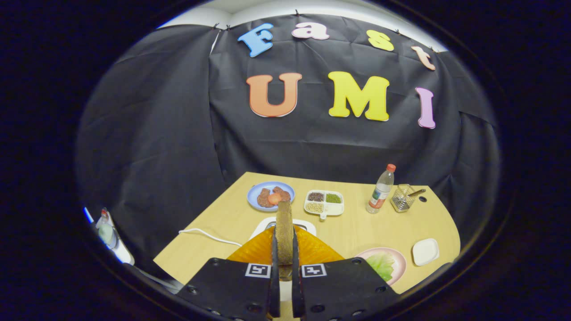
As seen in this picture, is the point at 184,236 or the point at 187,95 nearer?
the point at 184,236

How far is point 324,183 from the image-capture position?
729 millimetres

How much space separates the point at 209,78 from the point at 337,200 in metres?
1.077

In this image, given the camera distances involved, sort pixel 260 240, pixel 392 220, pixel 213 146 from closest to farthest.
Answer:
pixel 260 240 < pixel 392 220 < pixel 213 146

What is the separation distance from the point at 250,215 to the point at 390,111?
0.950 metres

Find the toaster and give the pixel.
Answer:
(263, 227)

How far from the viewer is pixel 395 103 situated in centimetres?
60.2

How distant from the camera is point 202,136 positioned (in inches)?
28.58

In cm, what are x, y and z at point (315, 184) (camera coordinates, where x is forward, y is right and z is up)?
(72.3, 13.3, -12.6)

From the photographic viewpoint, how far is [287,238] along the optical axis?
107mm

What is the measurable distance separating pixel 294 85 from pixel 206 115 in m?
0.559

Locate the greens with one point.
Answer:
[382, 264]

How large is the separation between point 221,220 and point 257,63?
0.994m

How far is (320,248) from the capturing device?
9.2cm

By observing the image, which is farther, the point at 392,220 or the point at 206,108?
the point at 206,108

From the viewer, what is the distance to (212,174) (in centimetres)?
83.9

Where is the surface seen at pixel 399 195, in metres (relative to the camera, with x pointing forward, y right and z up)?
(0.468, 0.474, -0.157)

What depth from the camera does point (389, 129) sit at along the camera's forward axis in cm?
67.5

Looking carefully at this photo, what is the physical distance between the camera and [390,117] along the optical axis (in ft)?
2.127
